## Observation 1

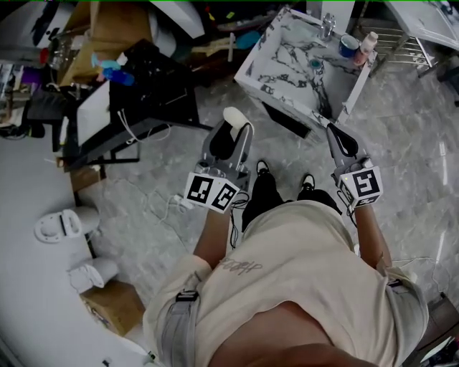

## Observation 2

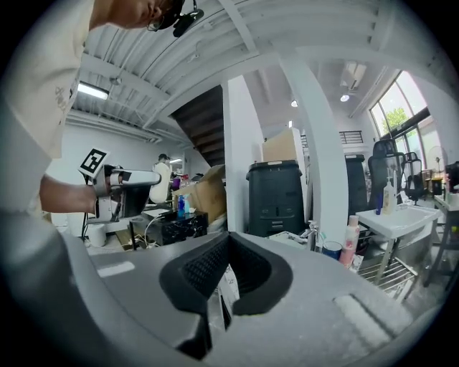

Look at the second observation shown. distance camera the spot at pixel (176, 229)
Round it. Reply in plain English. Roughly 70 cm.
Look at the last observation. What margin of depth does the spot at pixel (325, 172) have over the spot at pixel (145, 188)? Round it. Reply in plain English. I'd say 39 cm.
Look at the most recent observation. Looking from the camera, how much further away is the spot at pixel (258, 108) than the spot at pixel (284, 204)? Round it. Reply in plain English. Depth difference is 399 cm.
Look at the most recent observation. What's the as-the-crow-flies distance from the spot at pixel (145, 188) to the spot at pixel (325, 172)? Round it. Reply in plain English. 91 cm
